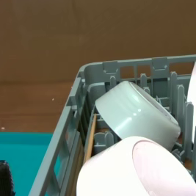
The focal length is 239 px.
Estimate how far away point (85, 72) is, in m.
0.436
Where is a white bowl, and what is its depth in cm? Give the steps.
Pixel: (137, 114)
Opposite edges: (108, 91), (170, 149)
Span in pixels = sqrt((170 - 108)^2 + (149 - 91)^2) = 85 px
Actual span: about 10.3 cm
Distance from the camera = focal length * actual span / span in pixels = 239 * 10.3 / 85 = 29.0 cm
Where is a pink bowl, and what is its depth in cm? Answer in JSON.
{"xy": [141, 181], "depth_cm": 17.6}
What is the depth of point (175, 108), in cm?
43.2
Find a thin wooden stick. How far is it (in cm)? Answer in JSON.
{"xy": [87, 147], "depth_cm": 35.8}
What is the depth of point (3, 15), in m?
0.573
